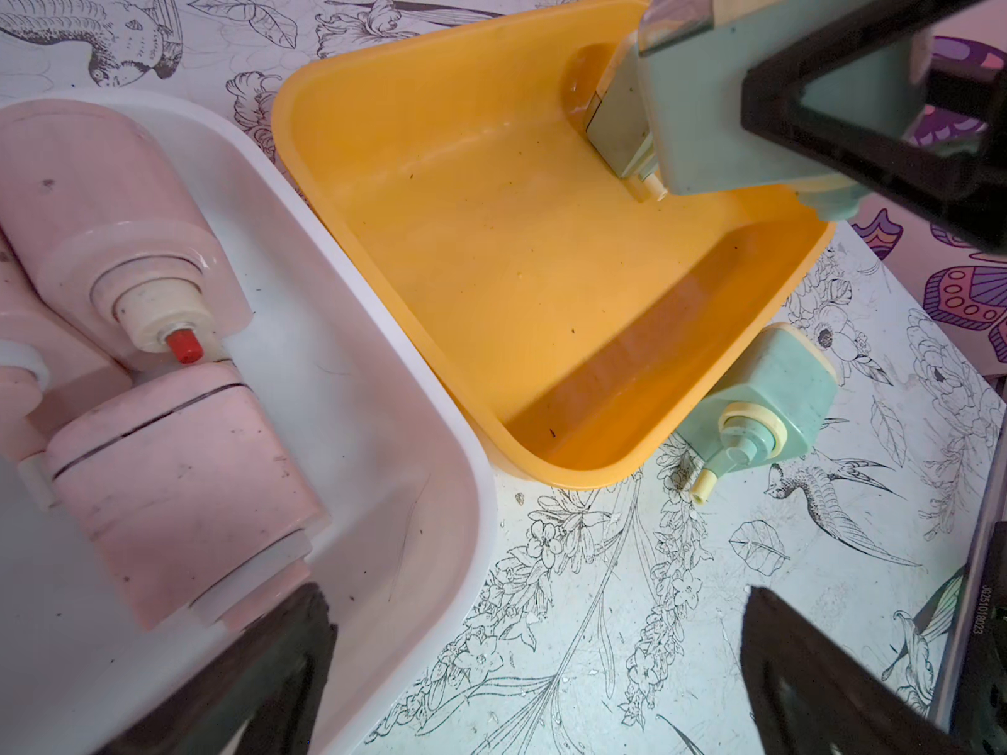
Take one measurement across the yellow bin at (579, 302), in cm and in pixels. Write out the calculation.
Actual size ≈ 23.7 cm
Opposite edges: (406, 40), (705, 393)
Size in pixels = √((705 - 406)² + (393 - 40)²) = 463 px
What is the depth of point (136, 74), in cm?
24.6
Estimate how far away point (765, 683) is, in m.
0.09
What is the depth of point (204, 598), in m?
0.12
